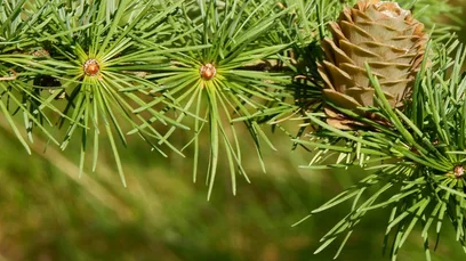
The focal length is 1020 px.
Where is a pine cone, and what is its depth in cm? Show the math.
Position in the image: (374, 49)
Edge pixels: (328, 121), (402, 9)
Apparent size = √((402 − 328)² + (121 − 9)²) = 134 px
True size ≈ 3.2 cm
Depth = focal length × true size ÷ apparent size = 1020 × 3.2 ÷ 134 = 24.4 cm
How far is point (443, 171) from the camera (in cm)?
23.6
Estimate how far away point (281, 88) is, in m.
0.25
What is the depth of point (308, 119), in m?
0.25
